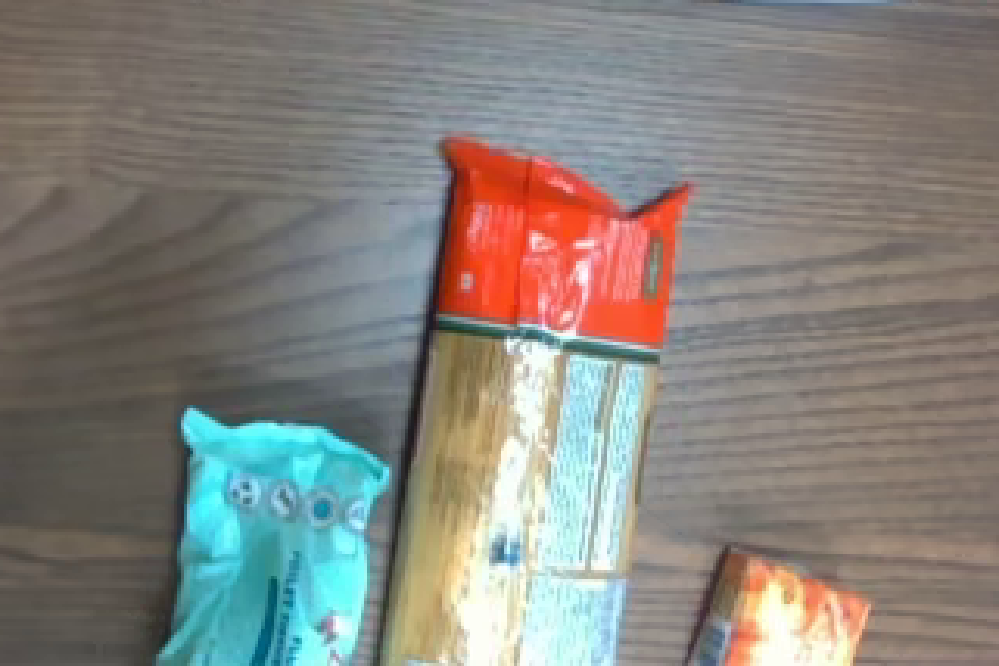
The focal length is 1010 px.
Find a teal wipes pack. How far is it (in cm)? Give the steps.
Location: (284, 487)
Endpoints: (181, 593), (360, 619)
Span in pixels = √((360 - 181)² + (619 - 593)²) = 181 px
Real span ≈ 6.2 cm
Distance = focal length × real span / span in pixels = 1010 × 6.2 / 181 = 34.6 cm
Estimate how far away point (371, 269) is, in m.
0.380
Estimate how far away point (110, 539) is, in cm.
36.6
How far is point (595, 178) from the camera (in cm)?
39.3
